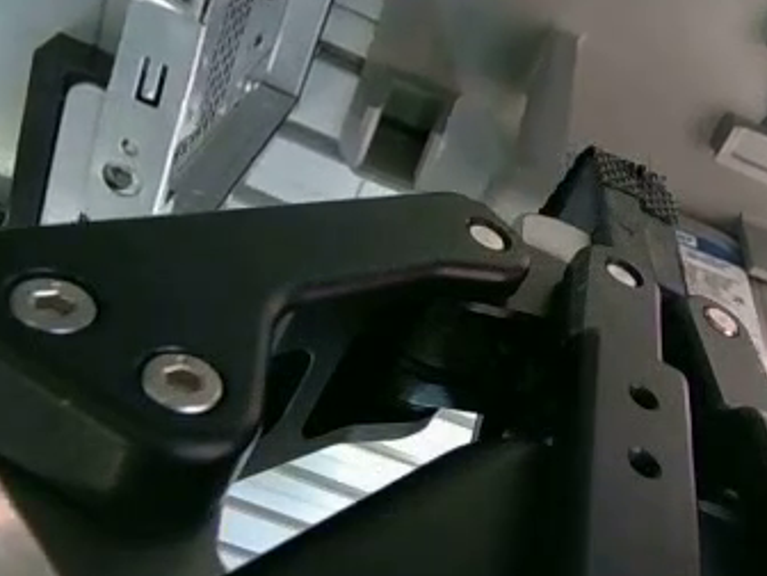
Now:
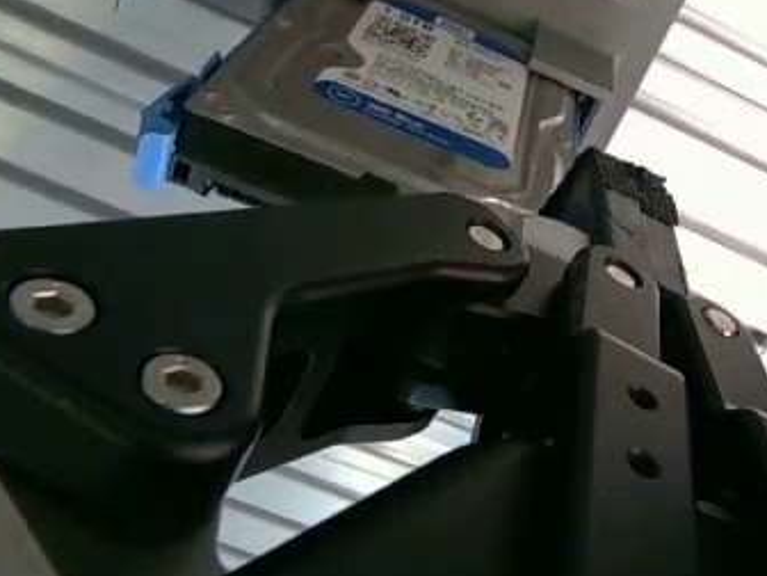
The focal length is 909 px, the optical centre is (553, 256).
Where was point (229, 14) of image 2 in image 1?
hidden
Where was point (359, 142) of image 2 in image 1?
hidden
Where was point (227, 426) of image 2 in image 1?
on the gripper
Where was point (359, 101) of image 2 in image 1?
hidden
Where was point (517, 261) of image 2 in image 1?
on the gripper
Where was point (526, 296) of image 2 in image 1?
on the gripper
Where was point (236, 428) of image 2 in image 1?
on the gripper
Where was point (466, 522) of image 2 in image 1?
on the gripper
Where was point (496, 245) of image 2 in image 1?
on the gripper
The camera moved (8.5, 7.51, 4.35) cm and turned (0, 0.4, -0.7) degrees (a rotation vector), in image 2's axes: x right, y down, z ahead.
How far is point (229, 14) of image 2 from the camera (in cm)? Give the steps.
Same point in image 1: hidden, so can't triangulate
Estimated depth ≈ 36.2 cm
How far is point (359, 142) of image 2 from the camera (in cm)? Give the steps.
Same point in image 1: hidden, so can't triangulate
Estimated depth ≈ 23.5 cm
